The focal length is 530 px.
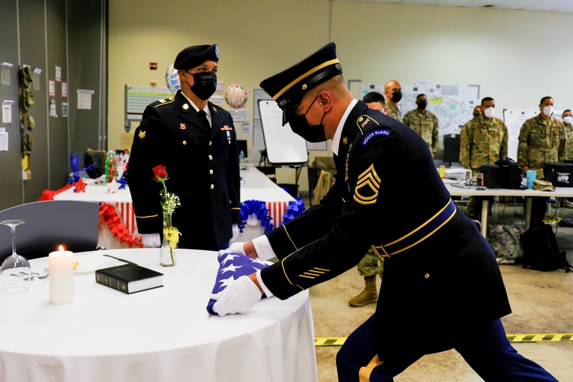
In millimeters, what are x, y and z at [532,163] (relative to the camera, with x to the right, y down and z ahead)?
(3661, -408, 7839)

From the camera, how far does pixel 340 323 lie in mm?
3415

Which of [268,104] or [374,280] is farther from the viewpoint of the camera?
[268,104]

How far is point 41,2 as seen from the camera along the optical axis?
5970mm

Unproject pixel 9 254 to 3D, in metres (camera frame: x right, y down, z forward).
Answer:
(-1.07, 0.25, 2.04)

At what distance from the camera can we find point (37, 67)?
19.4 ft

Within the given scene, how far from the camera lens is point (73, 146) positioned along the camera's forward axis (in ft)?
25.1

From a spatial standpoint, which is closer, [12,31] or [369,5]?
[12,31]

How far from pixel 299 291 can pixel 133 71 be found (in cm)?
812

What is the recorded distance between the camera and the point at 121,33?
8.69 metres

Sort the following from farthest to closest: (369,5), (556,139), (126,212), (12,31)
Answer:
(369,5)
(556,139)
(12,31)
(126,212)

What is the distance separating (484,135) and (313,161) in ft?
8.36

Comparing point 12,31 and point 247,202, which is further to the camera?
point 12,31

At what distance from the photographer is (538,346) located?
10.0ft

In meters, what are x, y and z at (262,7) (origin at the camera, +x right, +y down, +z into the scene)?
(-0.42, -3.13, 9.00)

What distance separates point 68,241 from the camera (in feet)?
7.44

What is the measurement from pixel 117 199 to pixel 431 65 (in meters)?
7.38

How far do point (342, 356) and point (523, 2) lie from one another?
9.26 meters

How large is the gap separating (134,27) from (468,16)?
585 centimetres

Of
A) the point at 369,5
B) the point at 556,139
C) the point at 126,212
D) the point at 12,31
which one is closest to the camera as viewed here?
the point at 126,212

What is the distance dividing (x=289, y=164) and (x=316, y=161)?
785 mm

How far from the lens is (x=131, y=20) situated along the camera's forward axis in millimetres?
8691

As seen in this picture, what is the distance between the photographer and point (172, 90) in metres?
5.61
